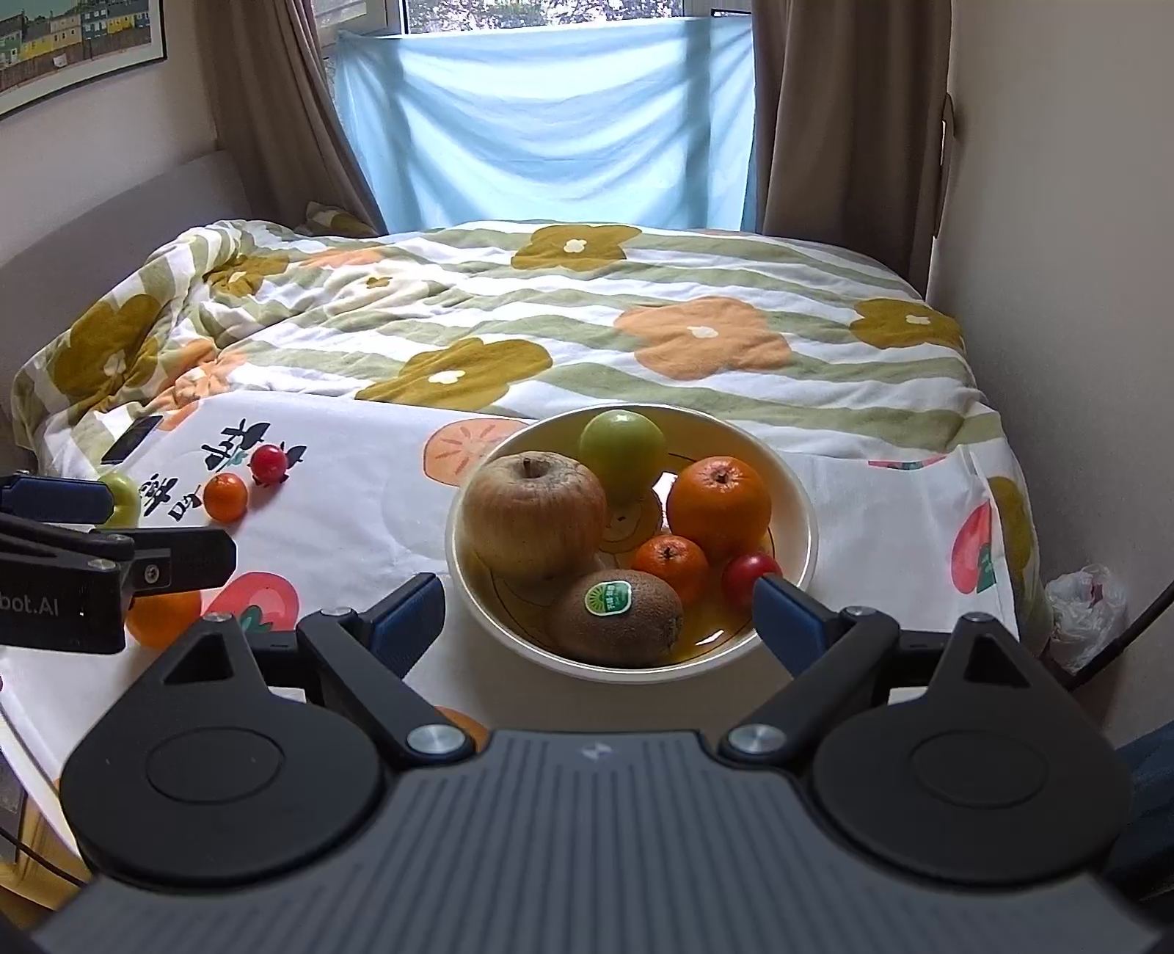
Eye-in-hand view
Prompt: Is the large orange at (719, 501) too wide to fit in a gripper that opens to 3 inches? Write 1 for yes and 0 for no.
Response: 0

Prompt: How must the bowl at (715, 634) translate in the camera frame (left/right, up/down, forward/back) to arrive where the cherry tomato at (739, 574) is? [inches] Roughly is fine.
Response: right: 0 inches, up: 1 inch, forward: 0 inches

